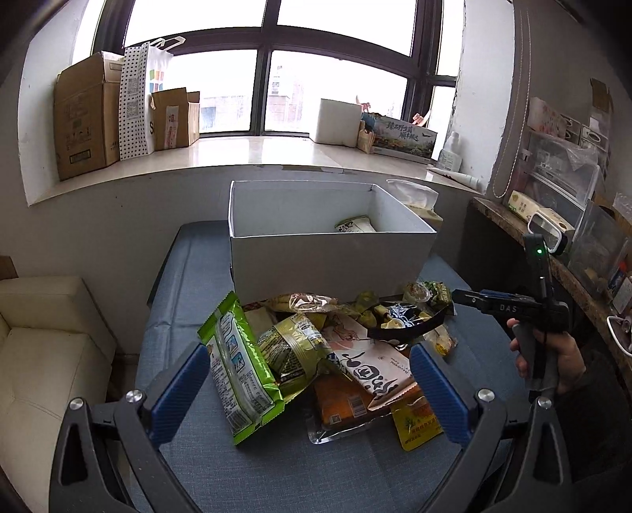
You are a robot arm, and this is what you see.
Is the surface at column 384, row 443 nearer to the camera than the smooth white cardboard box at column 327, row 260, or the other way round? The surface at column 384, row 443.
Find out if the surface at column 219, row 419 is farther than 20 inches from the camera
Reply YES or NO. NO.
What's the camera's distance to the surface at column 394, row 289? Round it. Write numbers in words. Fifteen inches.
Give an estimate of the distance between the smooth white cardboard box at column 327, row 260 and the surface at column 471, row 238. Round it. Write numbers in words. Thirty inches.
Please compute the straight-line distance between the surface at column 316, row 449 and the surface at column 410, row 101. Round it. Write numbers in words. Fifty-two inches.
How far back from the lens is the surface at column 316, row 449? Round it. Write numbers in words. Eight inches.
